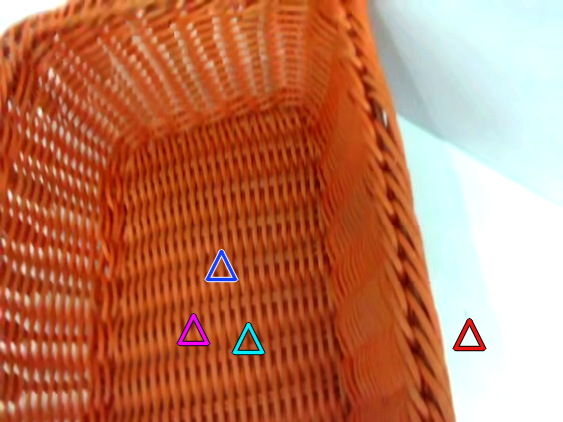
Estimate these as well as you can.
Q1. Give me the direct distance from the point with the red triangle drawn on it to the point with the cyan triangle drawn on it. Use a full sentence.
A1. The real-world distance between the point with the red triangle drawn on it and the point with the cyan triangle drawn on it is approximately 105 mm.

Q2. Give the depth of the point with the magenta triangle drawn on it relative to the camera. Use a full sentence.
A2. The depth of the point with the magenta triangle drawn on it is 274 mm.

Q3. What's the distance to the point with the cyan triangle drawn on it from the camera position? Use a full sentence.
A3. The distance between the lens and the point with the cyan triangle drawn on it is 266 mm.

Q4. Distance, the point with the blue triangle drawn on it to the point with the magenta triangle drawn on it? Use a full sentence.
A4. As the crow flies, the point with the blue triangle drawn on it to the point with the magenta triangle drawn on it is 36 mm.

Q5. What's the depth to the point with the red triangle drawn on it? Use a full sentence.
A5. The camera's distance to the point with the red triangle drawn on it comes out to 249 mm.

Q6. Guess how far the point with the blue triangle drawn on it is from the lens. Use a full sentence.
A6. From the viewpoint of this photo, the point with the blue triangle drawn on it is 285 mm away.

